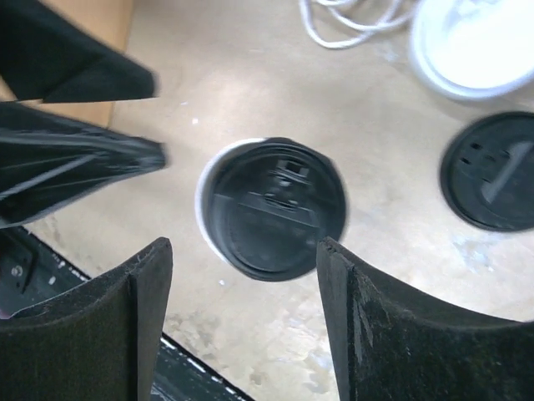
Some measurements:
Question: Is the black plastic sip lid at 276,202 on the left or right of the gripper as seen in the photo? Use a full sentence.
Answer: Relative to my fingers, the black plastic sip lid at 276,202 is on my right.

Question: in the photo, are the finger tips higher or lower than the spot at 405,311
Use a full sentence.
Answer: The finger tips are higher in the photo.

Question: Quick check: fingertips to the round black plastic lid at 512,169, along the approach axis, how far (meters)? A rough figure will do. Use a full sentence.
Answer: Moving straight along its axis, the tool tip reaches the level of the round black plastic lid at 512,169 after 0.10 m.

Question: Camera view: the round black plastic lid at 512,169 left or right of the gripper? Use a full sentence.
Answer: The side of the gripper that the round black plastic lid at 512,169 is on is the right.

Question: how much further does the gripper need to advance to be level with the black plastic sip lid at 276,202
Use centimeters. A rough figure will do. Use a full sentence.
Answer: The axial distance from the jaws to the black plastic sip lid at 276,202 is 6 cm.

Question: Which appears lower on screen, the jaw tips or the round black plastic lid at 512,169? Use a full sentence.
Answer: The jaw tips are lower in the image.

